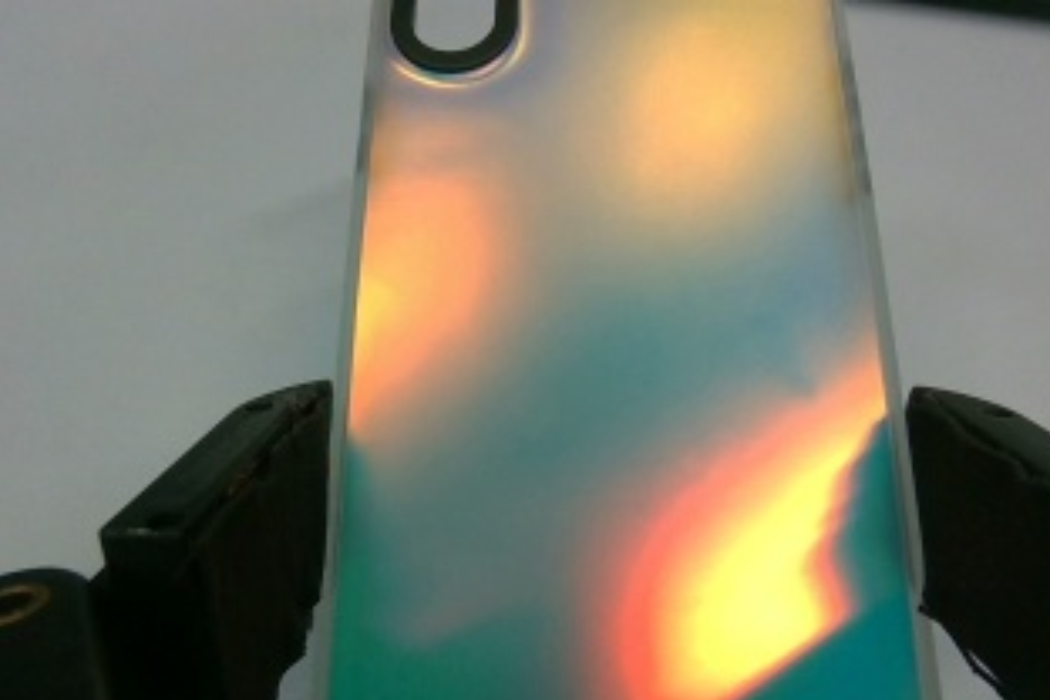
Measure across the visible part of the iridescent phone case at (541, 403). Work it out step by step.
True size ≈ 6.4 cm
Opposite edges: (348, 403), (896, 403)
Apparent size = 896 - 348 = 548 px
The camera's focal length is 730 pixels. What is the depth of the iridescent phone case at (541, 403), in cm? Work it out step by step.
Distance = focal length * true size / apparent size = 730 * 6.4 / 548 = 8.5 cm
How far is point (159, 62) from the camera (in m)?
0.216
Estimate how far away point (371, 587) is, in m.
0.079
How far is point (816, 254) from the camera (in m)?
0.090
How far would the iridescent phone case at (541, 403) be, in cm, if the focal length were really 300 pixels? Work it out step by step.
Distance = focal length * true size / apparent size = 300 * 6.4 / 548 = 3.5 cm
